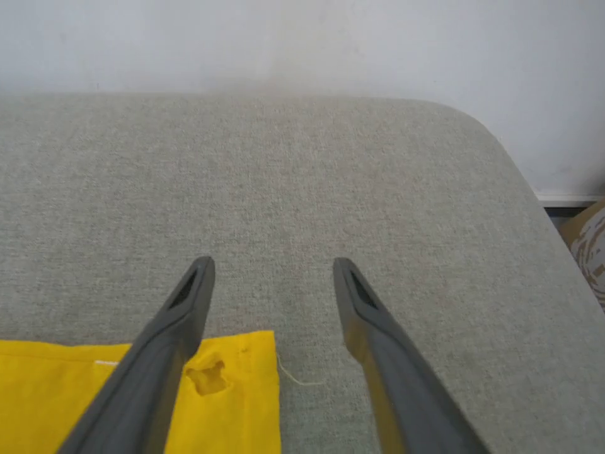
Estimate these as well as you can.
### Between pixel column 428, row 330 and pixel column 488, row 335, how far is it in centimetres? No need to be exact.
4 centimeters

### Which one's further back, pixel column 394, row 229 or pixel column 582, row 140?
pixel column 582, row 140

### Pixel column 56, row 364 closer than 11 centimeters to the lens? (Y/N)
N

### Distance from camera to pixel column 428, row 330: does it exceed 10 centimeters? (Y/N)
Y

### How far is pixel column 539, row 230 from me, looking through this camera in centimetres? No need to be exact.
26 centimeters

